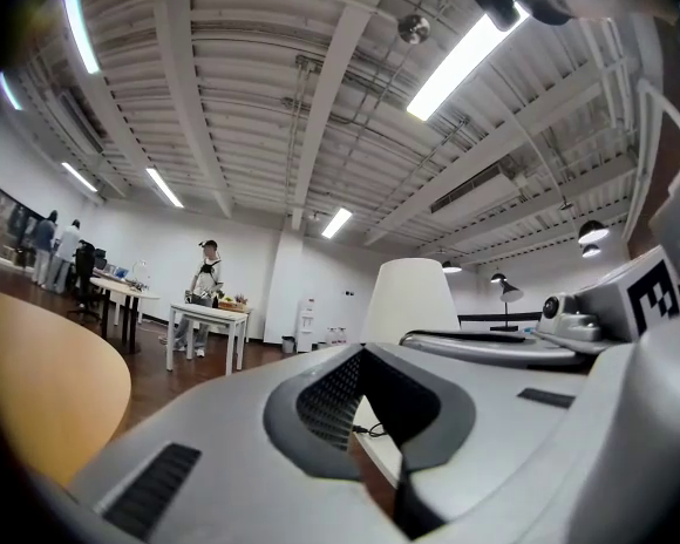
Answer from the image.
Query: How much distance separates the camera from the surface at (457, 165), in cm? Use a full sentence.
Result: Relative to the camera, the surface at (457, 165) sits at a depth of 169.1 cm.
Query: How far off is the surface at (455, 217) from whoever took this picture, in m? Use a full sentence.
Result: Looking through the camera, the surface at (455, 217) is about 2.523 m away.
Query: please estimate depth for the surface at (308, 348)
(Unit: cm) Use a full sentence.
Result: Looking through the camera, the surface at (308, 348) is about 325.4 cm away.
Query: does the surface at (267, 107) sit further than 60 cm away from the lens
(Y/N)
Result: Y
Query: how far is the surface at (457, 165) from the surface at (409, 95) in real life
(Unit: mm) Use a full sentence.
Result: The distance of the surface at (409, 95) from the surface at (457, 165) is about 1078 mm.
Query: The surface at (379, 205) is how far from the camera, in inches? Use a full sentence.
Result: In this image, the depth of the surface at (379, 205) is roughly 121.3 in.
